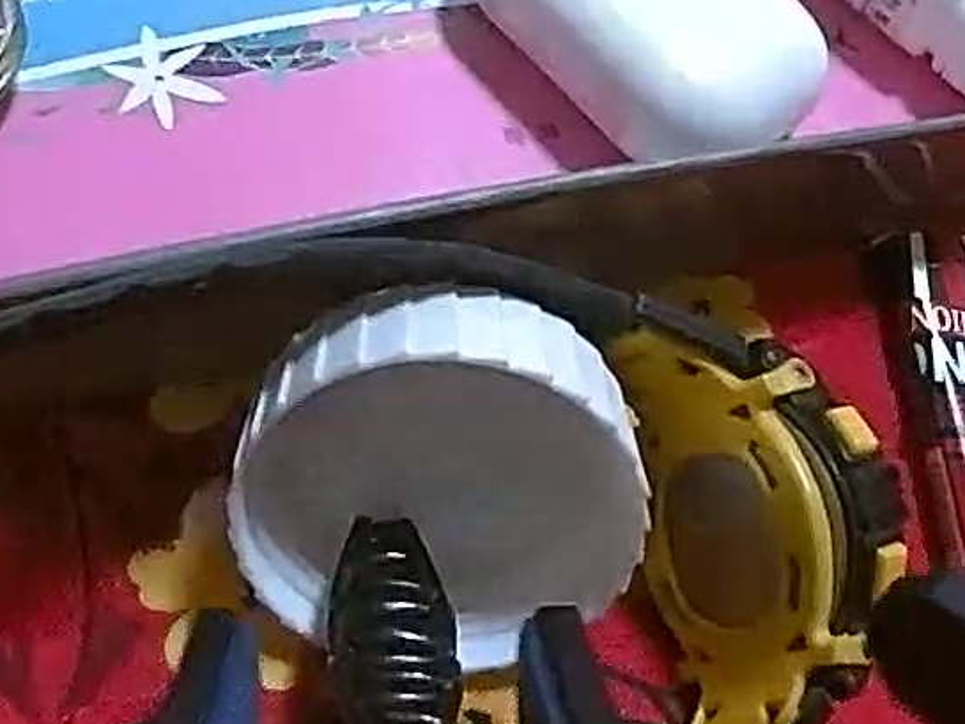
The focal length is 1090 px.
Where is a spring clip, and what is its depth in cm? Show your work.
Location: (399, 664)
Edge pixels: (325, 652), (458, 647)
Size in pixels = sqrt((458 - 325)^2 + (652 - 647)^2) = 133 px
Actual size ≈ 1.6 cm
Distance from the camera = focal length * actual size / size in pixels = 1090 * 1.6 / 133 = 13.1 cm
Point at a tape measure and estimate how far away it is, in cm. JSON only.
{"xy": [762, 523], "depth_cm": 13.0}
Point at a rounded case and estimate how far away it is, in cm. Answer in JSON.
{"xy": [647, 9], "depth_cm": 15.5}
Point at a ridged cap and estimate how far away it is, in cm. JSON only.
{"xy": [443, 452], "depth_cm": 12.3}
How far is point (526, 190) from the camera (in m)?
0.126
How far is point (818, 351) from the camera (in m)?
0.168
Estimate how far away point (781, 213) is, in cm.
15.2
